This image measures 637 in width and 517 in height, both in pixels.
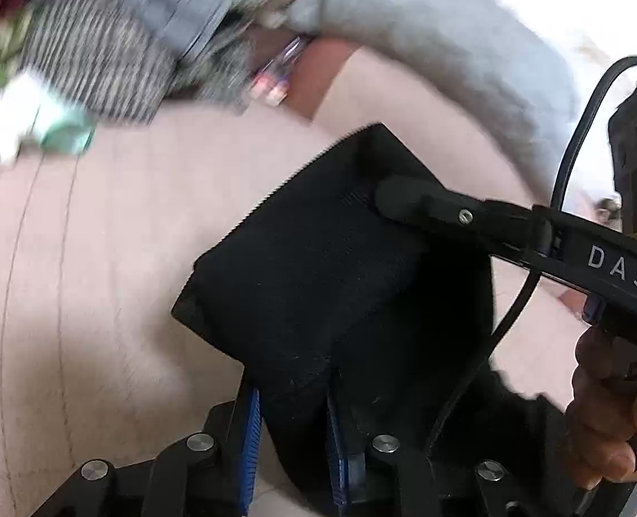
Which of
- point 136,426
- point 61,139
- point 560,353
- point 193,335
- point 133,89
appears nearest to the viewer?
point 136,426

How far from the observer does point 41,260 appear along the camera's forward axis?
162mm

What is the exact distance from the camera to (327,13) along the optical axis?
1.763ft

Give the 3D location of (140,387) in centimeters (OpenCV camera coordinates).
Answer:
(-8.7, 6.2, 14.5)

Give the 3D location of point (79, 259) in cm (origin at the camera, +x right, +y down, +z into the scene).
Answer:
(-14.7, -0.3, 17.8)

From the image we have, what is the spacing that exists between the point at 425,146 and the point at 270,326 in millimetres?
572

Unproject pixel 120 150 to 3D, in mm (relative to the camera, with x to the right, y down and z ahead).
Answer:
(-185, -109, 281)

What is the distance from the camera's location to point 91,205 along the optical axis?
215mm

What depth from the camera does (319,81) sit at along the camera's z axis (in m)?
0.586

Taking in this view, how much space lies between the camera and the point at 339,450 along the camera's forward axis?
2.93 inches

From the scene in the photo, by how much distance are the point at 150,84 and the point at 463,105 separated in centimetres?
52.3

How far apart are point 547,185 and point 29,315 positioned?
725mm

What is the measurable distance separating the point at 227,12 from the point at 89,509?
20.64 inches

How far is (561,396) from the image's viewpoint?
0.348 metres

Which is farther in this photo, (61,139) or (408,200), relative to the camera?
(61,139)

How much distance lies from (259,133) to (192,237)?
26.3 centimetres

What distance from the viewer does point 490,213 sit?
10.4cm

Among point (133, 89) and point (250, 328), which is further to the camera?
point (133, 89)

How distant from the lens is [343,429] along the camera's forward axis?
0.082 meters

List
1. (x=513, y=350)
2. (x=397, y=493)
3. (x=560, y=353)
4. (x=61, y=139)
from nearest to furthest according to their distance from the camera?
1. (x=397, y=493)
2. (x=61, y=139)
3. (x=513, y=350)
4. (x=560, y=353)

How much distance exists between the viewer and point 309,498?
0.139 m

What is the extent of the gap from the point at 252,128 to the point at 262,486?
1.445 ft
